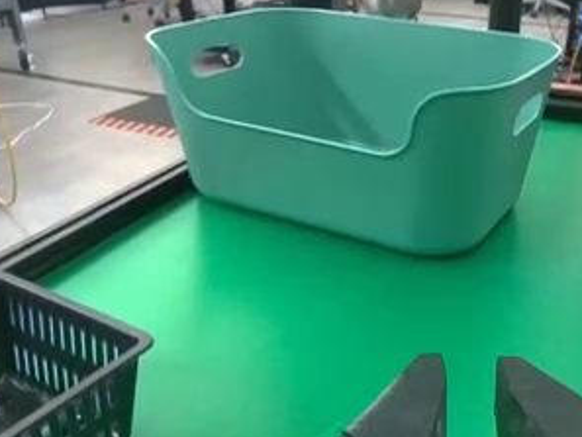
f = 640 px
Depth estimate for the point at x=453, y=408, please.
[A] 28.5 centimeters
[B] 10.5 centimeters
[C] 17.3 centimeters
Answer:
A
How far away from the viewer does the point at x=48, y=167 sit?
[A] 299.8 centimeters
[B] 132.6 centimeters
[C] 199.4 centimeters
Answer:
A
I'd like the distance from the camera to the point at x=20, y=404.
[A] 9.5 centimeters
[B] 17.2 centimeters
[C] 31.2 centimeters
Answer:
C
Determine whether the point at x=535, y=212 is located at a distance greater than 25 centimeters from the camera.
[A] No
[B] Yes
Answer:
B
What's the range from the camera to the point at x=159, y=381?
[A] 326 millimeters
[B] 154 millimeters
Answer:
A
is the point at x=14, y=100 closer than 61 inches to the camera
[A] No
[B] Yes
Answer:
A
